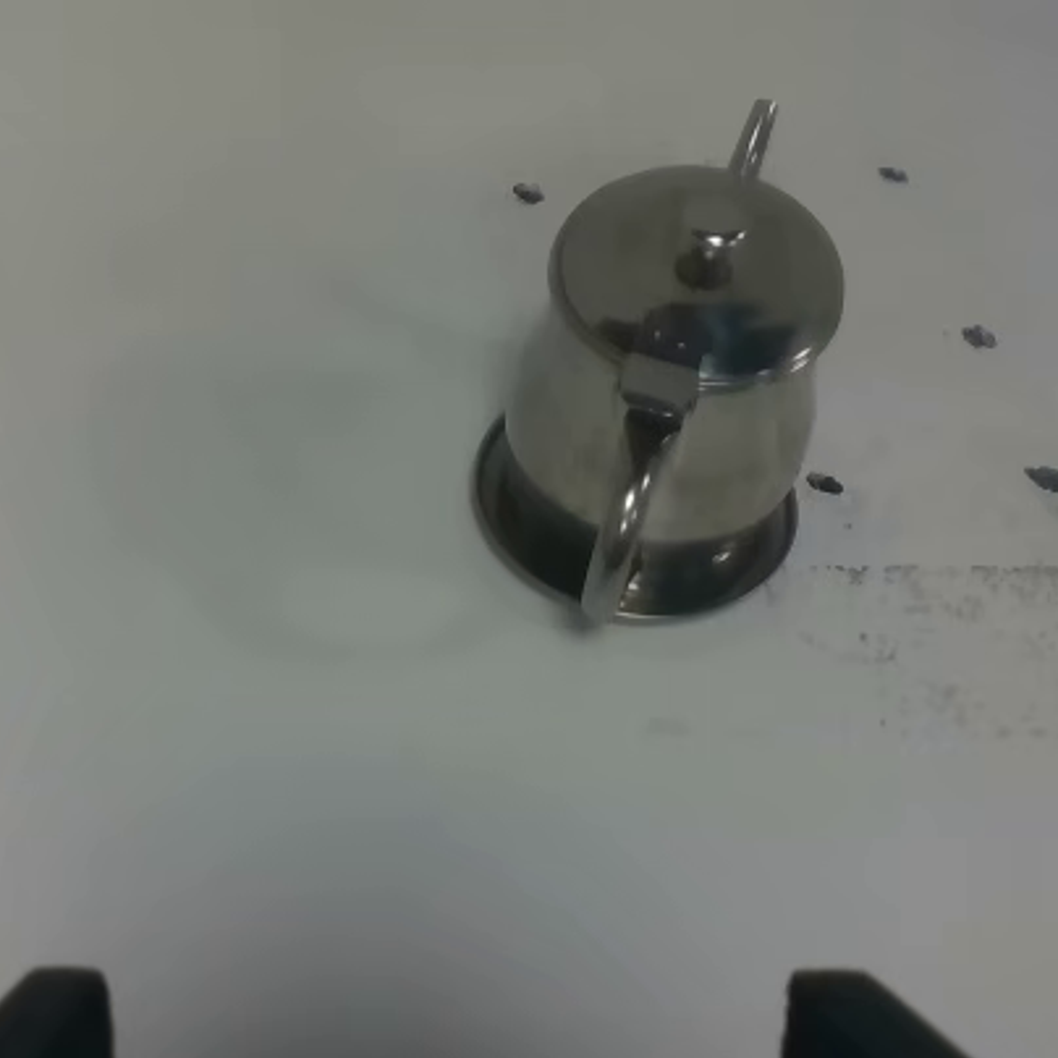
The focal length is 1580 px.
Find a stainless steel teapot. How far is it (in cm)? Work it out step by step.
Location: (640, 464)
Edge pixels: (609, 620), (708, 170)
Size in the image = sqrt((708 - 609)**2 + (620 - 170)**2) = 461 px
Real size ~ 11.3 cm
Distance = focal length * real size / size in the image = 1580 * 11.3 / 461 = 38.7 cm
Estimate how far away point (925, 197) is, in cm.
56.3
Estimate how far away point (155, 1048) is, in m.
0.364
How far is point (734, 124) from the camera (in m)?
0.579
